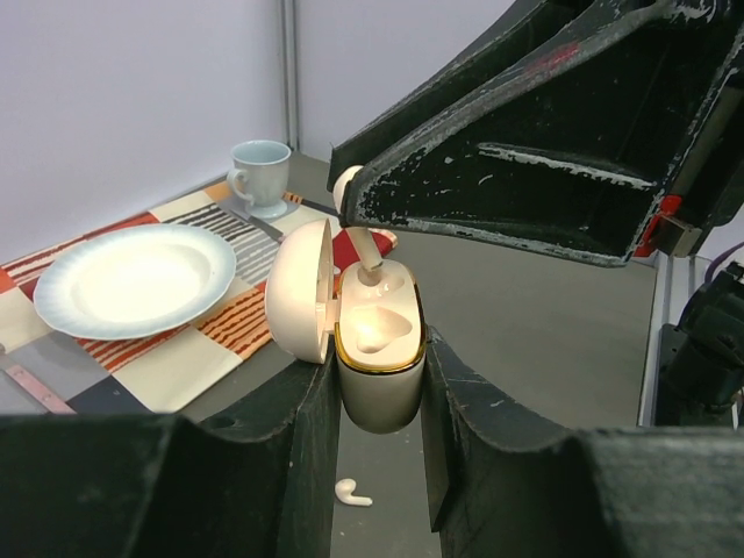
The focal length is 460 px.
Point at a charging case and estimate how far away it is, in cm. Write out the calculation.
Pixel: (376, 322)
Endpoints: (281, 244), (420, 385)
Span in pixels = sqrt((420 - 281)^2 + (385 - 244)^2) = 198 px
True span: about 4.9 cm
Depth = focal length * true span / span in pixels = 460 * 4.9 / 198 = 11.4 cm
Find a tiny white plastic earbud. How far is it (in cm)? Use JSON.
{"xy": [347, 485], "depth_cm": 36.9}
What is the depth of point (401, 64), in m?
0.774
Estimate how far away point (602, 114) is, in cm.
11.6
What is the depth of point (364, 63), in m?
0.807
